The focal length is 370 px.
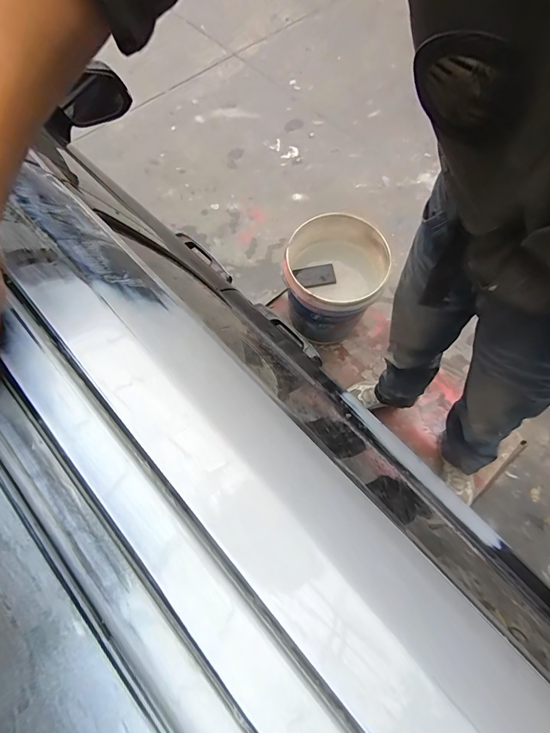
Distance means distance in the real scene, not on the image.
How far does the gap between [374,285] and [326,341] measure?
0.302 metres

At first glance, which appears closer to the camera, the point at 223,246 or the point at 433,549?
the point at 433,549

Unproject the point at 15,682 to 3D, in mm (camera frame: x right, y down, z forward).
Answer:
(-125, 152, 178)

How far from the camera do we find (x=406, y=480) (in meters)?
0.734

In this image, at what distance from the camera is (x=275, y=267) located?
7.572 ft

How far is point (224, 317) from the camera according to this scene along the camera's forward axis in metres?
0.837

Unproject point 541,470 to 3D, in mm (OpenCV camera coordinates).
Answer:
(1397, 547, 1940)

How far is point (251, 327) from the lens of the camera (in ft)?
2.805

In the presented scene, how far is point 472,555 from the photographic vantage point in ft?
2.115

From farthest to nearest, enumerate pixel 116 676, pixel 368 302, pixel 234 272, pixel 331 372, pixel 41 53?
1. pixel 234 272
2. pixel 331 372
3. pixel 368 302
4. pixel 41 53
5. pixel 116 676

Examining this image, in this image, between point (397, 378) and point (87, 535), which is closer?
point (87, 535)

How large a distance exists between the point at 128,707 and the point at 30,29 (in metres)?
0.363

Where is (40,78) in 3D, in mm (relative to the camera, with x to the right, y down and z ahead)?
(-141, -173, 222)

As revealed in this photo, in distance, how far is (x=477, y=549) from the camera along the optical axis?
665 mm

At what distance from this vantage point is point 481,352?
0.650m

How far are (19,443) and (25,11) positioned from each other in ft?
0.822

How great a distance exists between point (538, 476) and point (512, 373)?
5.639ft

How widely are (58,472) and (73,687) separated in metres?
0.114

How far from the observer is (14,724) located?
171mm

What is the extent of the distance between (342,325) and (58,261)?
99.2cm

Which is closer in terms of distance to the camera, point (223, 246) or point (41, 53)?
point (41, 53)

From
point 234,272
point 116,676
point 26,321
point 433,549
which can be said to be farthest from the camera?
point 234,272

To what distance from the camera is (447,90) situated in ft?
0.772
